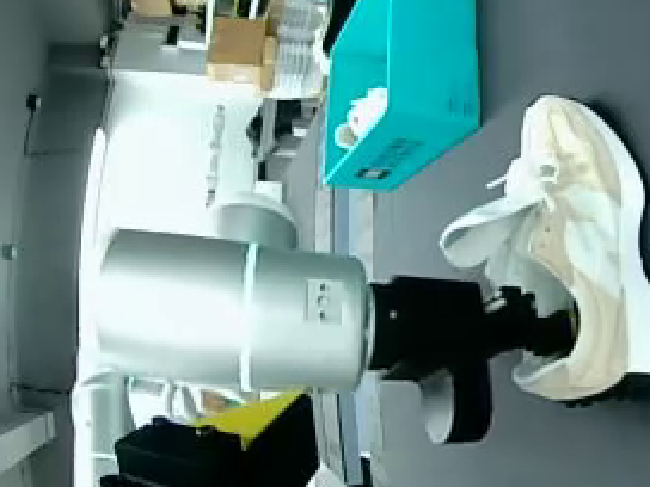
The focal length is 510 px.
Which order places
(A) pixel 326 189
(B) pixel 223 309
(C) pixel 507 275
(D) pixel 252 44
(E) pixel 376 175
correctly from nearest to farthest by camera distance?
(B) pixel 223 309
(C) pixel 507 275
(E) pixel 376 175
(A) pixel 326 189
(D) pixel 252 44

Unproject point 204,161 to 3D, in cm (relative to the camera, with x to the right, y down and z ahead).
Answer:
(-127.1, -80.3, 502.5)

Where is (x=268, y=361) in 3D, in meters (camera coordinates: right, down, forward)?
(-0.038, 0.073, 0.310)

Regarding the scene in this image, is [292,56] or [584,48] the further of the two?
[292,56]

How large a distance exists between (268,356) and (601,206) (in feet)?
0.90

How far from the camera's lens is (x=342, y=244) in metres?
1.51

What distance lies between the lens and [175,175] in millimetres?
4978

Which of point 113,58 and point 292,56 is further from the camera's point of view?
point 113,58

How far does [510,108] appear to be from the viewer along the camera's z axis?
57.6 centimetres

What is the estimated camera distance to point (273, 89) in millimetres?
3037

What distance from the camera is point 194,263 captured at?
314 millimetres

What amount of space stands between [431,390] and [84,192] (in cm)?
515.3

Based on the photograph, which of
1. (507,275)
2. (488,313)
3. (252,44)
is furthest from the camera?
(252,44)

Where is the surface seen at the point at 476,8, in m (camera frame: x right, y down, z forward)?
(0.211, -0.359, 0.677)

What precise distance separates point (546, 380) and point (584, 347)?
1.62 inches

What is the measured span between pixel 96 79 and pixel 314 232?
438.4cm

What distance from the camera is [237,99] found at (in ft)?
16.45

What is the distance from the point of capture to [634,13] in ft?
1.20

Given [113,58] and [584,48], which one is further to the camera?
[113,58]

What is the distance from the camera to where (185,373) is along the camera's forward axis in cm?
31.8

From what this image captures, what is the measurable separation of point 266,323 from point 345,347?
0.05 meters

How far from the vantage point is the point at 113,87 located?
196.66 inches

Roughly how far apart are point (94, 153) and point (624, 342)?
209.69 inches
